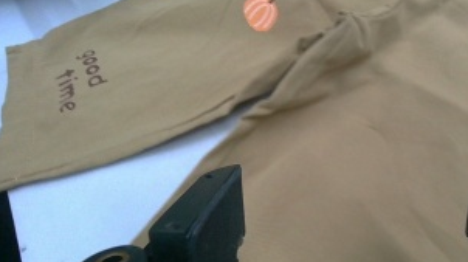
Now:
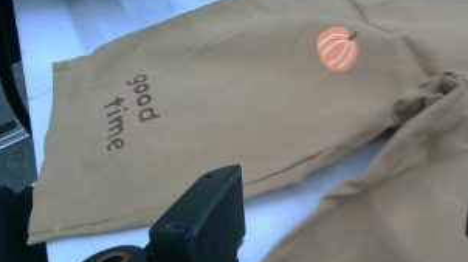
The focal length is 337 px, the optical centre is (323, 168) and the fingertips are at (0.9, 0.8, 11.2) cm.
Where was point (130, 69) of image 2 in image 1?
[79, 46]
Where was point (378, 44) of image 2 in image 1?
[294, 4]
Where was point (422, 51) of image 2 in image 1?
[330, 6]
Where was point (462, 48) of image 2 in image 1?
[364, 1]
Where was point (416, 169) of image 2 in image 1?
[327, 99]
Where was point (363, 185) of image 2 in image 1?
[273, 106]
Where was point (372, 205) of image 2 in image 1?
[288, 126]
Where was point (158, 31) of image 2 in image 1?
[103, 14]
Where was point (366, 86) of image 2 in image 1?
[286, 40]
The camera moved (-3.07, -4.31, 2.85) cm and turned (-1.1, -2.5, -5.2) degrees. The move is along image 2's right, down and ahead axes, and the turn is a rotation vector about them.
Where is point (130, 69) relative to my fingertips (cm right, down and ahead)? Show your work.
In image 1: (79, 46)
Lens distortion: small
Corrected for the turn = (79, 46) rotated by (1.1, 2.5, 5.2) degrees = (111, 22)
Shift in y = 22 - 69 = -47 px
Pixels from centre = 22 - 168 = -146 px
Depth = (focal length * move down - pixels from centre * move ahead) / shift = (337 * (-4.31) - (-146) * 2.85) / (-47) = (-1452.47 - (-416.1)) / (-47) = -1036.37 / (-47) = 22.1 cm
Right of the camera ≈ -12.8 cm
Down from the camera ≈ -6.6 cm
Offset = (right, down, depth) - fingertips = (-12.8, -6.6, 22.1) - (0.9, 0.8, 11.2) = (-13.7, -7.4, 10.9) cm
Between the fingers? no
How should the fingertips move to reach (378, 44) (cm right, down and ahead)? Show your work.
In image 1: (294, 4)
Lens distortion: small
Corrected for the turn = (294, 4) rotated by (1.1, 2.5, 5.2) degrees = (324, -5)
Shift in x = 324 - 378 = -54 px
Pixels from centre = 324 - 323 = 1 px
Depth = (focal length * move right - pixels from centre * move ahead) / shift = (337 * (-3.07) - 1 * 2.85) / (-54) = (-1034.59 - 2.85) / (-54) = -1037.44 / (-54) = 19.2 cm
Right of the camera = (x - centre x) * depth / focal length = (378 - 323) * 19.2 / 337 = 3.1 cm
Down from the camera = (y - centre y) * depth / focal length = (44 - 168) * 19.2 / 337 = -7.1 cm
Offset = (right, down, depth) - fingertips = (3.1, -7.1, 19.2) - (0.9, 0.8, 11.2) = (2.2, -7.9, 8.0) cm
Between the fingers? no
